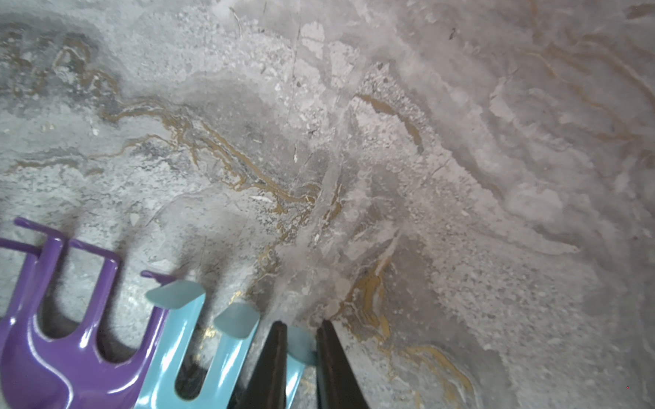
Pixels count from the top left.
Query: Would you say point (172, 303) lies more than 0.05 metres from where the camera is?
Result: yes
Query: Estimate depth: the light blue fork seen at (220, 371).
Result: 0.113 metres
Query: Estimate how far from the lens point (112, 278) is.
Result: 0.118 metres
